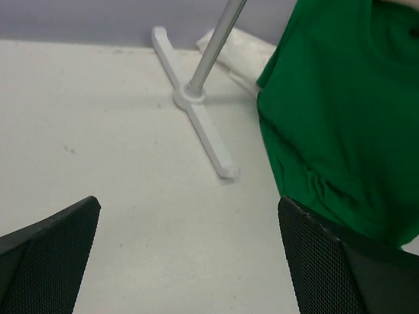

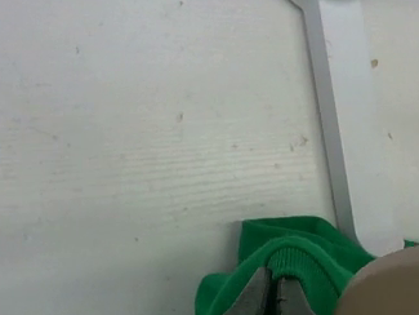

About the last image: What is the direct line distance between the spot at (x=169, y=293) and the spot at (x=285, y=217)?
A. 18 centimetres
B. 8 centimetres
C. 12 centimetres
B. 8 centimetres
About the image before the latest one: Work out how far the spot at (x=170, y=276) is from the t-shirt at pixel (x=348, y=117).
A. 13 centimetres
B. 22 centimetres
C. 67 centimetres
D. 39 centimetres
D. 39 centimetres
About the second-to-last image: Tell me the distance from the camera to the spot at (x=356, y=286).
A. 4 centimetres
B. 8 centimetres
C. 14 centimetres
B. 8 centimetres
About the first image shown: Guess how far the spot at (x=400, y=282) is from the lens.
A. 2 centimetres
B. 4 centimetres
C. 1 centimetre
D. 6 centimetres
D. 6 centimetres
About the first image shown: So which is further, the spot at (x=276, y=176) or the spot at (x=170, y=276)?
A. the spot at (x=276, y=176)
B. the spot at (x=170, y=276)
A. the spot at (x=276, y=176)
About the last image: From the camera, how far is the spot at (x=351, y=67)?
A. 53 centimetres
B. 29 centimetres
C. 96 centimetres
B. 29 centimetres
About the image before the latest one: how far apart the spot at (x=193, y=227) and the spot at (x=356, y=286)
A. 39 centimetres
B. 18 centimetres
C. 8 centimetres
A. 39 centimetres
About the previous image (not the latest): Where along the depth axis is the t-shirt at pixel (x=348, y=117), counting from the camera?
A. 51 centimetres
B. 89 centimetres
A. 51 centimetres
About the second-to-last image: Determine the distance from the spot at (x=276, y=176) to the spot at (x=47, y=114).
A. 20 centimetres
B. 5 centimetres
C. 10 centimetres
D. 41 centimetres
D. 41 centimetres
